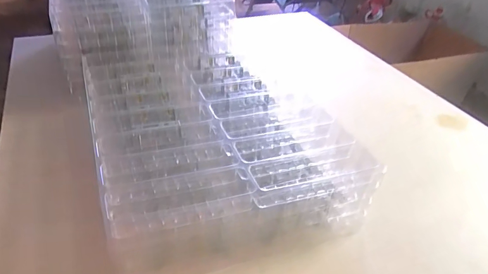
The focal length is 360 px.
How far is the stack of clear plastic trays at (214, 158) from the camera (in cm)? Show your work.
Edge pixels: (98, 181), (381, 166)
Physical size ≈ 45.0 cm
Size in pixels = sqrt((381 - 98)^2 + (181 - 166)^2) = 283 px
Distance = focal length * physical size / size in pixels = 360 * 45.0 / 283 = 57.2 cm
